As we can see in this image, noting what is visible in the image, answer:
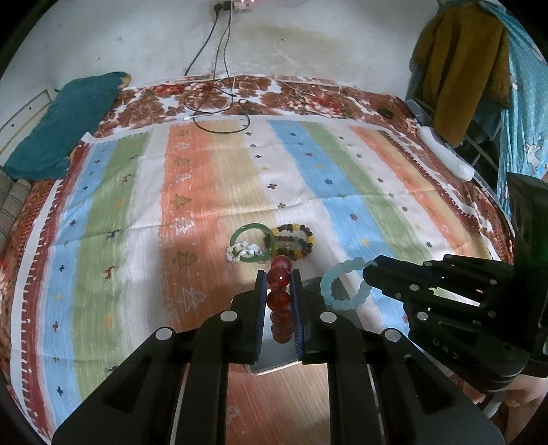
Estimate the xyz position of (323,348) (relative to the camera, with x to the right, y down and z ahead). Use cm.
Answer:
(1.6, 4.4, 6.5)

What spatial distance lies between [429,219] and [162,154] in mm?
726

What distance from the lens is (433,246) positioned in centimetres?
41.3

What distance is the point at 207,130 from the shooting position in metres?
0.545

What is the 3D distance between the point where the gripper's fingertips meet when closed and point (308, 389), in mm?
196

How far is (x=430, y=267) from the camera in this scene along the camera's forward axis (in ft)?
0.432

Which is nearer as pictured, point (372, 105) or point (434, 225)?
point (434, 225)

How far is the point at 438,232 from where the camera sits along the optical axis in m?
0.449

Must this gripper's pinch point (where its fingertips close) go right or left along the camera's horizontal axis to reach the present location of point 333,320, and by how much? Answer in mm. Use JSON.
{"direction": "right", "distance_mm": 22}

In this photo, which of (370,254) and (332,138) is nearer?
(370,254)

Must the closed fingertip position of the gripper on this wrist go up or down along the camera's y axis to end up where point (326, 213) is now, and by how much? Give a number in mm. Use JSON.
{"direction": "up", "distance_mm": 60}

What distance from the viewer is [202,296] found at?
0.878 feet

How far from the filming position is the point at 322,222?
0.395 meters

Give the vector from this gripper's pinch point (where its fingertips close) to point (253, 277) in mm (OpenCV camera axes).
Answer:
(-35, 43, 178)

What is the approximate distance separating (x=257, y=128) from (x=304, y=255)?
17.19 inches

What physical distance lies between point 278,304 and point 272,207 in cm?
29.8

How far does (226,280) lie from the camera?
0.965ft

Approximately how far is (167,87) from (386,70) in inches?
46.41

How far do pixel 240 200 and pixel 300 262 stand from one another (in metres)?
0.164

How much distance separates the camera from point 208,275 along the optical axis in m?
0.293

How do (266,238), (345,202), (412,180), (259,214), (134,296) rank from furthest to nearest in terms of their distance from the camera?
(412,180), (345,202), (259,214), (266,238), (134,296)

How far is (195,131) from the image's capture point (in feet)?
1.742

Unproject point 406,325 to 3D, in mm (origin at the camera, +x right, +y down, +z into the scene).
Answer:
(220, 170, 282)

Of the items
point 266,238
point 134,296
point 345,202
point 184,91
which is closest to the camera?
point 134,296

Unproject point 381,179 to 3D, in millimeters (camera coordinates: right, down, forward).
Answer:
(300, -133, 546)

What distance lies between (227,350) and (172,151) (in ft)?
1.721

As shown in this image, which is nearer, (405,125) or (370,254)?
(370,254)
